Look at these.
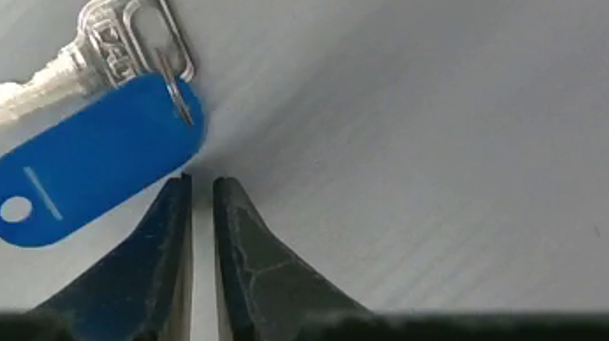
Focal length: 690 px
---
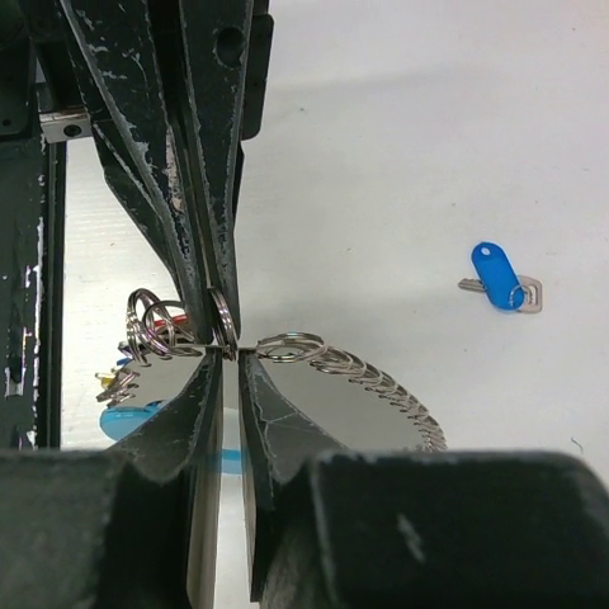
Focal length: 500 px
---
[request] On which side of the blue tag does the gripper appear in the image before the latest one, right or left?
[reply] Right
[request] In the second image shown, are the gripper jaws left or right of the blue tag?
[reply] Left
